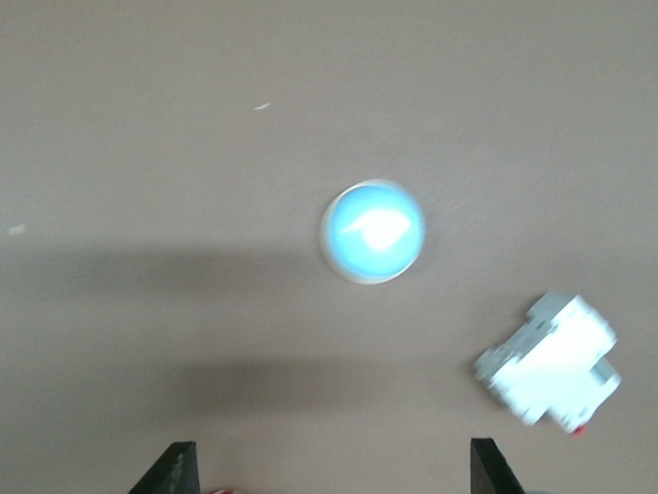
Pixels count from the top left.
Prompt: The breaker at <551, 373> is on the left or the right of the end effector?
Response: right

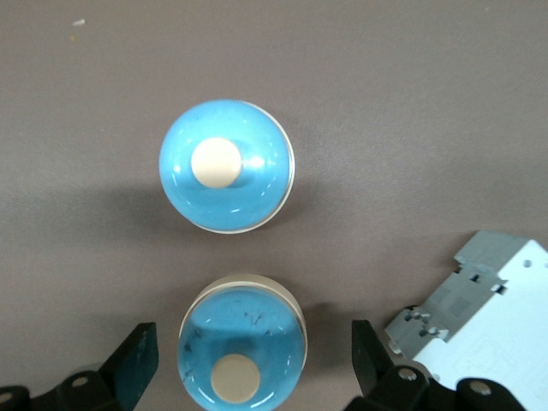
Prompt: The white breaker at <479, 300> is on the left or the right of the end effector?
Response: right

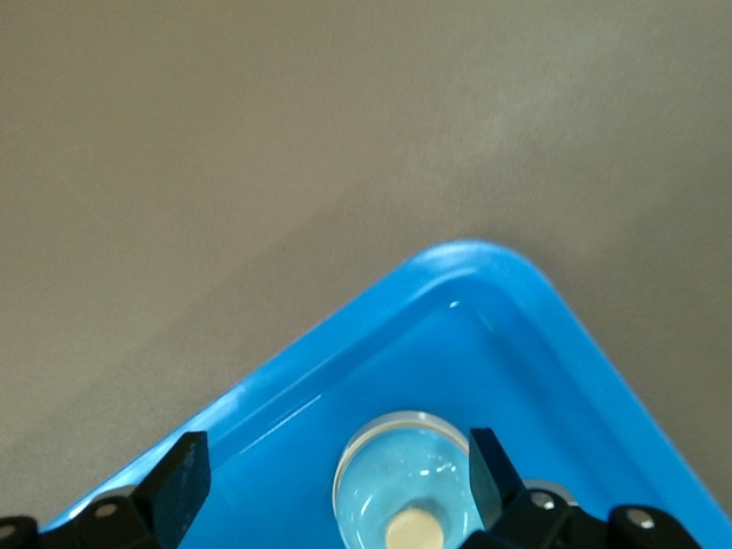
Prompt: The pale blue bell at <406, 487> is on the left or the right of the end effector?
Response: right

